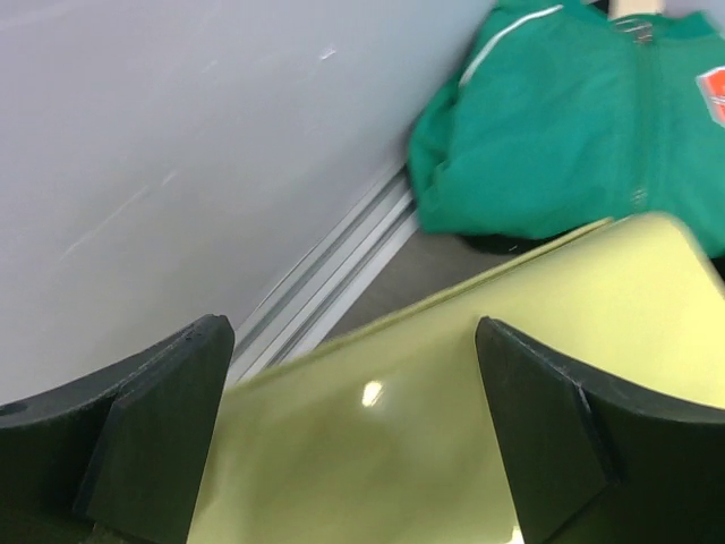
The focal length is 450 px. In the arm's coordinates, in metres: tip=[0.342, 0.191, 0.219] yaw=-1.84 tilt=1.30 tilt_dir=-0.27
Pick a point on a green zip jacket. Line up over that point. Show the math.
Green zip jacket: at (578, 118)
Going straight down, the gripper lands at: (353, 334)
Offset right in the picture ≈ 0.165 m
Offset up in the picture ≈ 0.193 m
Picture right, in the arm's axes = (cos(yaw), sin(yaw)) = (cos(-1.84), sin(-1.84)) = (-0.266, -0.964)
Picture up, in the arm's axes = (-sin(yaw), cos(yaw)) = (0.964, -0.266)
Move = offset right × picture right + offset up × picture up = 0.165 × (-0.266, -0.964) + 0.193 × (0.964, -0.266) = (0.142, -0.210) m
Target = tip + move = (0.342, 0.191) + (0.142, -0.210) = (0.484, -0.019) m
Distance to move = √(0.142² + (-0.210)²) = 0.254 m
Lined up before moving (within 0.02 m)? 0.254 ≥ 0.02, so no
